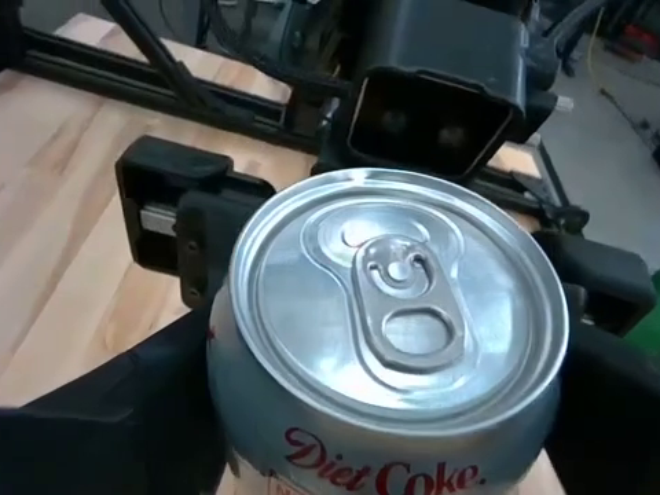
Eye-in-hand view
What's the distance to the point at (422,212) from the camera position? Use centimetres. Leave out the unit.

8.0

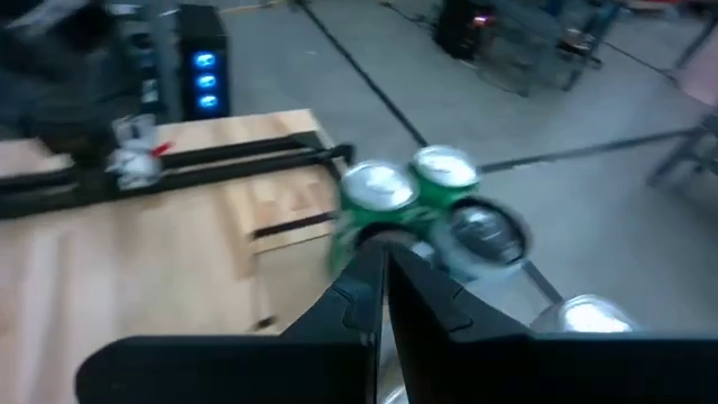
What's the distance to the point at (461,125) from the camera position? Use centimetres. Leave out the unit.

250.0

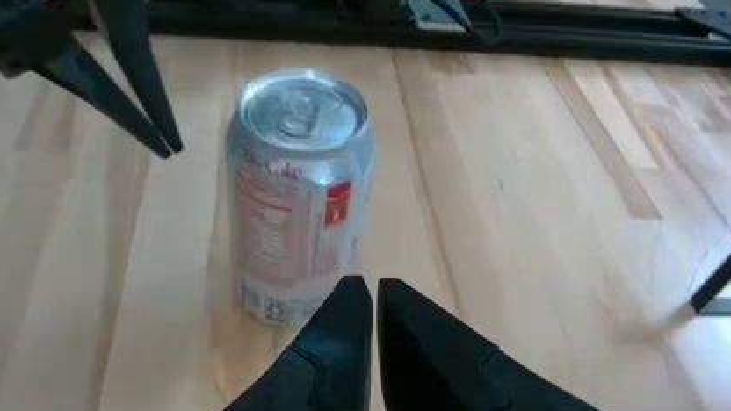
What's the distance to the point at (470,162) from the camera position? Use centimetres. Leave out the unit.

41.7

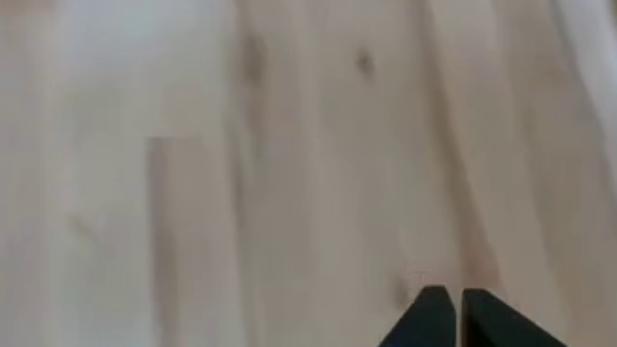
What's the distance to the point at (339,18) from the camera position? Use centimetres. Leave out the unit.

39.1

